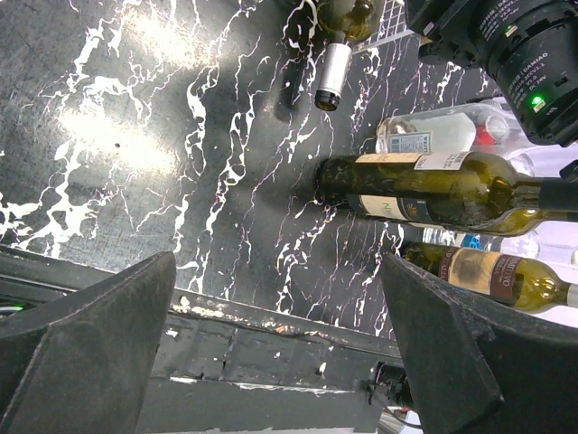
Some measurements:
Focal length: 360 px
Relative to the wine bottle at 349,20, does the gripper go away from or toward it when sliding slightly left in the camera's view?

away from

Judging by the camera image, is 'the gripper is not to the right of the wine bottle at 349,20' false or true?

true

